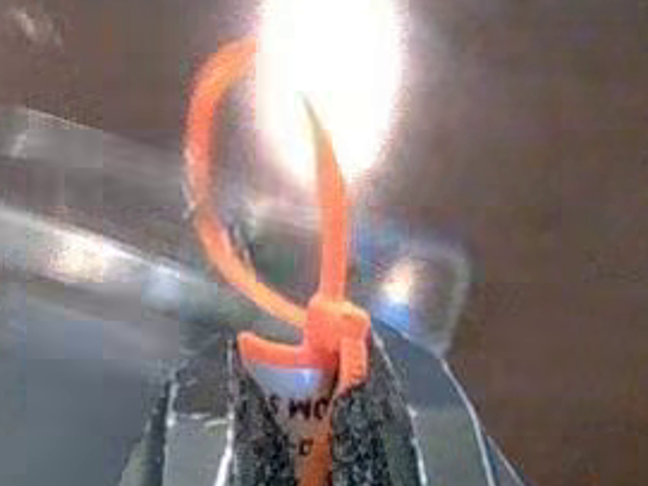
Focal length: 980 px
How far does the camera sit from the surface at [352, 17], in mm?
Somewhere near 411 mm.
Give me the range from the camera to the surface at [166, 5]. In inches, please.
The surface at [166, 5] sits about 16.3 in away.
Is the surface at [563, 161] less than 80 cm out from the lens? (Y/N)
Y.
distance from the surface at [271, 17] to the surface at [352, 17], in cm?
It comes to 3.4 cm.
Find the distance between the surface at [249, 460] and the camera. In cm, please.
Somewhere near 8.3 cm.
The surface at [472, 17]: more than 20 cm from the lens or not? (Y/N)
Y.
